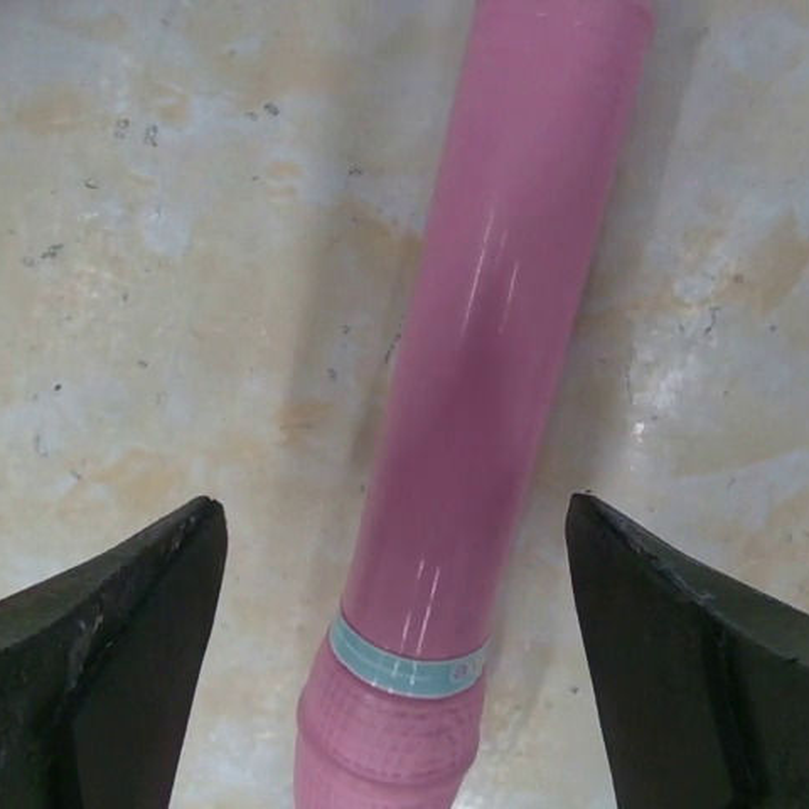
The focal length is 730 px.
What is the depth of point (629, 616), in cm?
10.9
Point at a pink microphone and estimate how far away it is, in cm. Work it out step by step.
Position in the image: (391, 698)
Edges: (391, 384), (545, 422)
Apparent span = √((545 − 391)² + (422 − 384)²) = 159 px
Real span ≈ 3.2 cm
Distance = focal length × real span ÷ apparent span = 730 × 3.2 ÷ 159 = 14.7 cm
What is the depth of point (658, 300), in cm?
16.1
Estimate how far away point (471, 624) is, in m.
0.156
